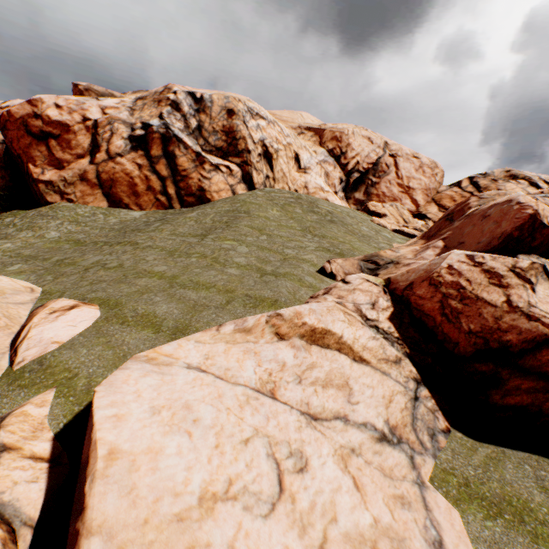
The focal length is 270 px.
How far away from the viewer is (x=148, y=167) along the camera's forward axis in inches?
1142

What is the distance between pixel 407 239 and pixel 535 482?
90.6 ft

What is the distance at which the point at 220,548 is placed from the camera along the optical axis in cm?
378

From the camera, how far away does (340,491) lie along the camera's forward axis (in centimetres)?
526

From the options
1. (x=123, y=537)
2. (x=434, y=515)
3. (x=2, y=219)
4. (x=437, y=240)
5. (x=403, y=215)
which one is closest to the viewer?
(x=123, y=537)

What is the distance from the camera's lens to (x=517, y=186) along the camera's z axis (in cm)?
4828

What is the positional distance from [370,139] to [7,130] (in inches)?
2014

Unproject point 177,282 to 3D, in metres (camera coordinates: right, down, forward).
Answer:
(-4.44, 0.37, 12.52)

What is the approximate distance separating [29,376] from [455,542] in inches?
395

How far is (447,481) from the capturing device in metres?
6.20

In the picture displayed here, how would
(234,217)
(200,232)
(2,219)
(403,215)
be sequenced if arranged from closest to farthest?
(200,232) → (234,217) → (2,219) → (403,215)

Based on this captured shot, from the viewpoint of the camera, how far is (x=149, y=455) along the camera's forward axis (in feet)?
14.6

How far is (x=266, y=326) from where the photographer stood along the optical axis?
8547 millimetres

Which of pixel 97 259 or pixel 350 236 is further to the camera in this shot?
pixel 350 236

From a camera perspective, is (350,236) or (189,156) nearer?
(350,236)

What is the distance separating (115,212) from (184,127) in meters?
11.9

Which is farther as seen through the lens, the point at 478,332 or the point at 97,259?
the point at 97,259

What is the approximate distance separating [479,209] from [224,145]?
27576 millimetres

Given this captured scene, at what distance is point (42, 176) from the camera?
28.0 metres

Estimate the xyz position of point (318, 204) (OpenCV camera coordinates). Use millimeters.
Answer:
(4916, -7780, 30547)

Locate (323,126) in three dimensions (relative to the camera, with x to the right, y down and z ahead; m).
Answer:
(9.11, -27.34, 50.72)

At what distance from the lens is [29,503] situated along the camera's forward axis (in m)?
4.38

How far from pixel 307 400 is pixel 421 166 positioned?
6034 centimetres
